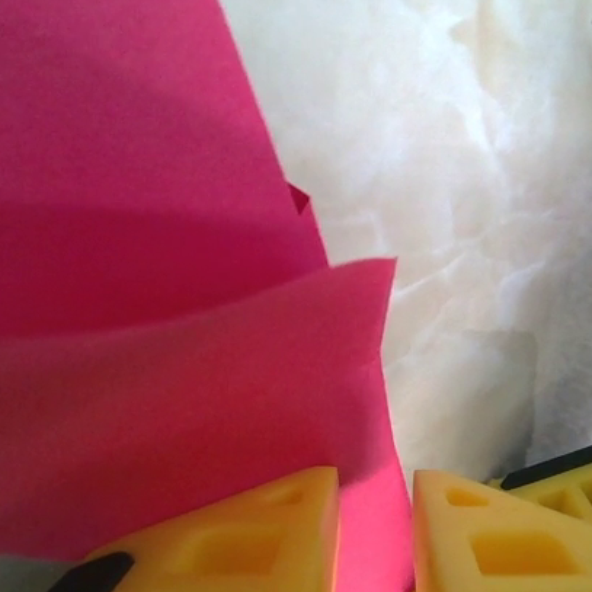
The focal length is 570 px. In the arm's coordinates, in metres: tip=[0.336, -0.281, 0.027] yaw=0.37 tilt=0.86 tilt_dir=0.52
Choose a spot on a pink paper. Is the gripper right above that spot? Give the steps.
Pink paper: at (92, 226)
Going straight down, the gripper lands at: (373, 493)
Offset right in the picture ≈ -0.035 m
Offset up in the picture ≈ 0.050 m
Picture right, in the arm's axes = (cos(yaw), sin(yaw)) = (cos(0.37), sin(0.37)) = (0.932, 0.362)
Picture up, in the arm's axes = (-sin(yaw), cos(yaw)) = (-0.362, 0.932)
Move = offset right * picture right + offset up * picture up = -0.035 * (0.932, 0.362) + 0.050 * (-0.362, 0.932) = (-0.051, 0.034) m
New position = tip + move = (0.336, -0.281) + (-0.051, 0.034) = (0.285, -0.247) m
Length of the move = sqrt((-0.051)^2 + 0.034^2) = 0.061 m
Lined up (within 0.02 m)? 0.061 >= 0.02, so no
